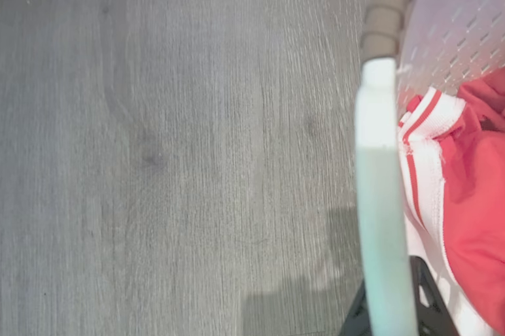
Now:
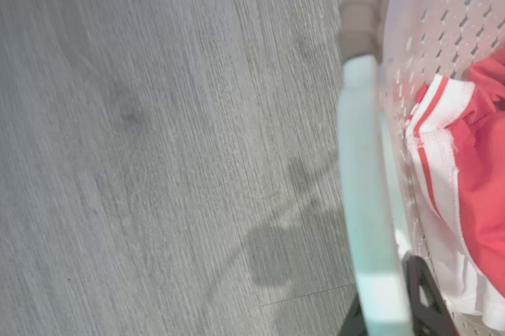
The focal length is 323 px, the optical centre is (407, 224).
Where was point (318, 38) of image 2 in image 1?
[325, 124]
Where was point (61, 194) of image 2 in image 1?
[64, 214]
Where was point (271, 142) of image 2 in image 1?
[269, 196]
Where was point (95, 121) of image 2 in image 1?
[117, 157]
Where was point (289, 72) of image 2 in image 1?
[296, 144]
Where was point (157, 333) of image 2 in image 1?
out of view
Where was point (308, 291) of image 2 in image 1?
[275, 334]
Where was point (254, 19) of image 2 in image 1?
[275, 101]
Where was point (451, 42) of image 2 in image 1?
moved
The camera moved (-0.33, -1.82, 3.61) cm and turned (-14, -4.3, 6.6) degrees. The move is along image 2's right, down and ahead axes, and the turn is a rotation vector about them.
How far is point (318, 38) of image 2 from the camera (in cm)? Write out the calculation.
In image 1: (325, 124)
Lens distortion: small
With the camera's turn undone = (325, 124) rotated by (14, 4.3, -6.6) degrees = (326, 42)
Parallax in x = 326 - 318 = 8 px, too small to triangulate
Depth ~ 23.1 cm
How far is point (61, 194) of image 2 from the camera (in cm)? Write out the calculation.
In image 1: (64, 214)
Lens distortion: too large to triangulate
Depth ~ 23.7 cm
